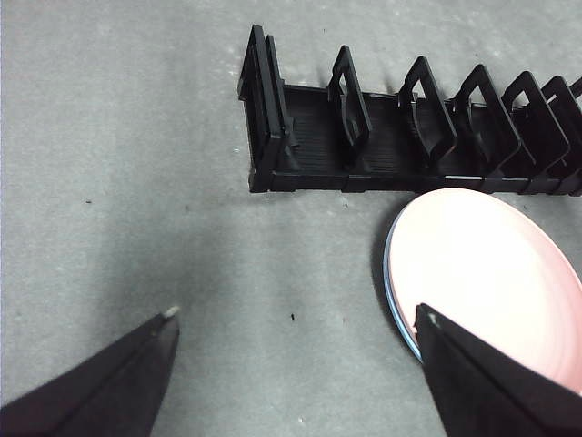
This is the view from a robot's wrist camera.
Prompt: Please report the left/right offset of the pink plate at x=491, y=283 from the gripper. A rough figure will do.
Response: Right by 182 millimeters.

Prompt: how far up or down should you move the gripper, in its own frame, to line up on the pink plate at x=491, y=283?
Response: Down by 124 millimeters.

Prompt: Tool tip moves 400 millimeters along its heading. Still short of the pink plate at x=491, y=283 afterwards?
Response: No.

